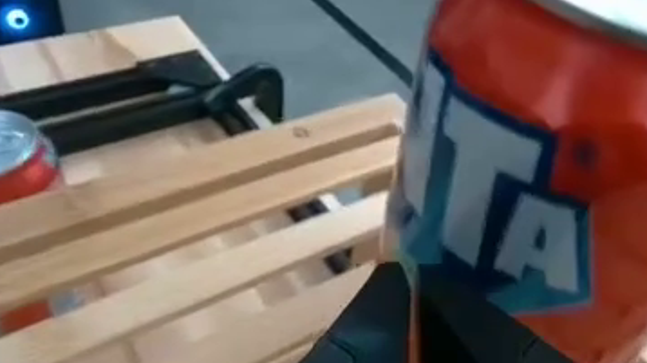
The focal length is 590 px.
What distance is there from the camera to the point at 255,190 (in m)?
0.224

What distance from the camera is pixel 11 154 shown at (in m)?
0.303

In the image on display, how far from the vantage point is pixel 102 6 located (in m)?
2.449

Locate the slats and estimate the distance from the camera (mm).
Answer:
[118,264], 196 mm

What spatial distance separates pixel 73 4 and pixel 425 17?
4.790 ft

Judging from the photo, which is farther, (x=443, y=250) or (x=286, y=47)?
(x=286, y=47)

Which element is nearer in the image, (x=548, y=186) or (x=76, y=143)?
(x=548, y=186)

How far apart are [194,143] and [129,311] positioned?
0.334 metres

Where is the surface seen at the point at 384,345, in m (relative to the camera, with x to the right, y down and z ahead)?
(0.008, 0.020, 0.071)

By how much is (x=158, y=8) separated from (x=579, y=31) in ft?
8.428

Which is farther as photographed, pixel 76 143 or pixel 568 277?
pixel 76 143

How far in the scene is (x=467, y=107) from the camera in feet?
0.316

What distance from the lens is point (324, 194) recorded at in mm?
230

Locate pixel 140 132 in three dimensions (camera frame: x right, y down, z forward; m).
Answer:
(-0.152, -0.041, 0.505)

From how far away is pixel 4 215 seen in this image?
207 millimetres

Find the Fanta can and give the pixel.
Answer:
(608, 145)

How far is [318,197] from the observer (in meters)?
0.234

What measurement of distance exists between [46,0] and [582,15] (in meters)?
1.976

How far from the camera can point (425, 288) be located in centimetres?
9.2
